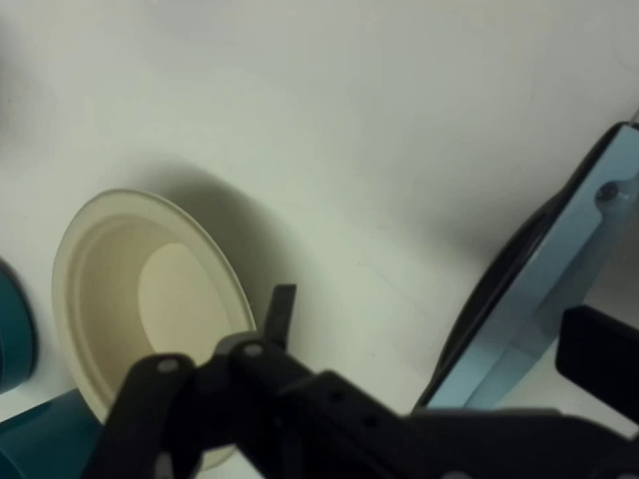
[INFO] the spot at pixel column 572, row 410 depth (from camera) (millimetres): 194
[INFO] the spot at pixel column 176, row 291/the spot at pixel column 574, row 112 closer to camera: spot at pixel column 574, row 112
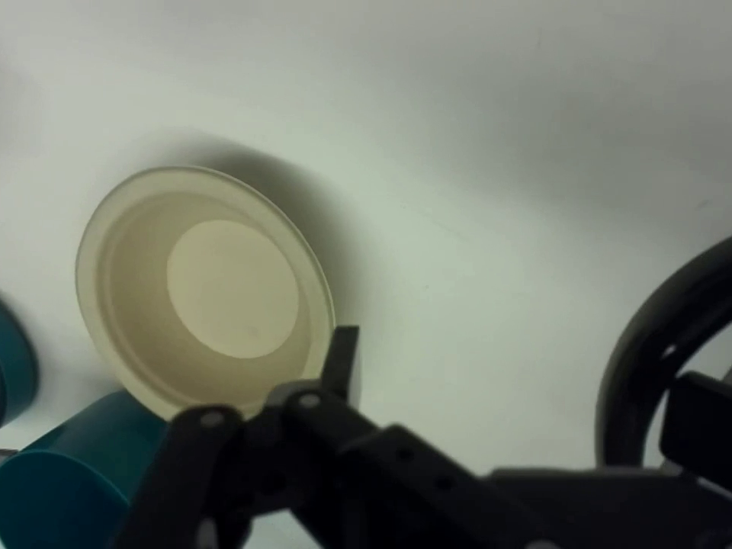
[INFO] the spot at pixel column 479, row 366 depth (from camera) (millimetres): 311
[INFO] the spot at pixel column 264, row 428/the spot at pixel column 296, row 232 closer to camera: spot at pixel column 264, row 428
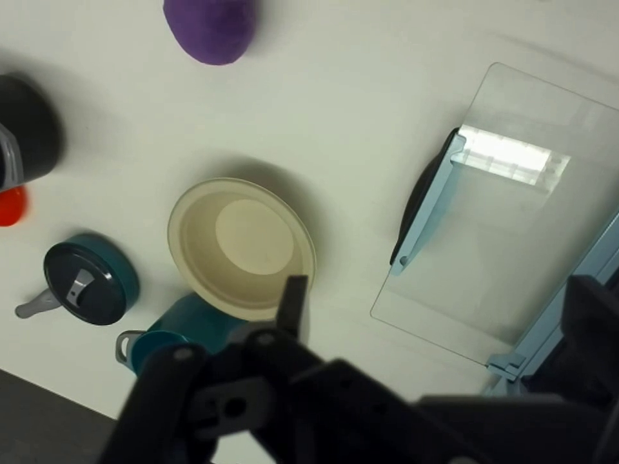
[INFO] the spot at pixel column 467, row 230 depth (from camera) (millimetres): 425
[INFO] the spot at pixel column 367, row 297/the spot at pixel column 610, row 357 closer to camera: spot at pixel column 610, row 357
